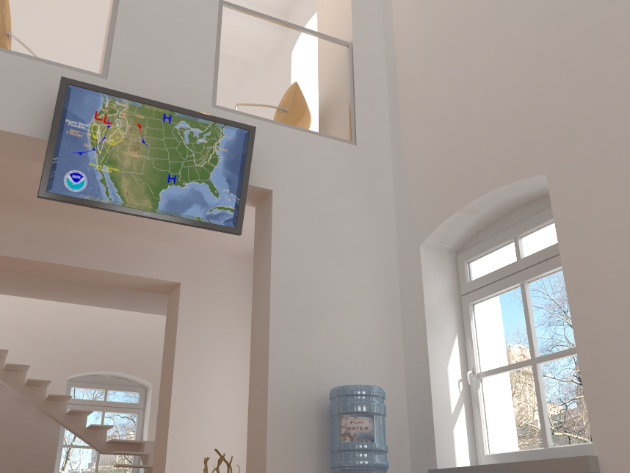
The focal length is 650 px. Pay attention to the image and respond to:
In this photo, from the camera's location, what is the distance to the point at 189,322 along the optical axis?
6892 mm

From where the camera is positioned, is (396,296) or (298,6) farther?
(298,6)

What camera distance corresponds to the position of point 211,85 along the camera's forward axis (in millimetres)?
5080

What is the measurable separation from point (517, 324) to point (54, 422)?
6742 mm

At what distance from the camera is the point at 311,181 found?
520cm

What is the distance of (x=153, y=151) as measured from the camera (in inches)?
175

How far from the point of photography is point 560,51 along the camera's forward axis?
13.4 feet

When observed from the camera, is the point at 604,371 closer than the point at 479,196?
Yes

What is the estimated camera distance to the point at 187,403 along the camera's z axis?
658 centimetres

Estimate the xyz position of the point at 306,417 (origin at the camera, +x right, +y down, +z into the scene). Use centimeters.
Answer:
(-6, 123, 447)

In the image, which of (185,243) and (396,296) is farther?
(185,243)

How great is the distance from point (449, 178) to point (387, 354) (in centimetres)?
140

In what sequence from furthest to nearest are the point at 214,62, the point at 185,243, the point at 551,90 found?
the point at 185,243 > the point at 214,62 > the point at 551,90

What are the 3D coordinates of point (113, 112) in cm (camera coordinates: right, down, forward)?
(-136, -84, 434)

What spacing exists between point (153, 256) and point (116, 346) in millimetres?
3976

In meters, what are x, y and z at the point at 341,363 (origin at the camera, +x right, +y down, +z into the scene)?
(0.19, 0.92, 4.74)

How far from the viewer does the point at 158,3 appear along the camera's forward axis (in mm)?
5123

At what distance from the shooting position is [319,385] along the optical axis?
460 cm

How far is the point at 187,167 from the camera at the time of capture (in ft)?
14.9

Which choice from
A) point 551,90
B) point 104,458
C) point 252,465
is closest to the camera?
point 551,90

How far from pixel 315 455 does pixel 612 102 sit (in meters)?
2.86

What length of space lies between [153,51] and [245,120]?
34.3 inches

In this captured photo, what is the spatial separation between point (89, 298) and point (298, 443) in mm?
5384
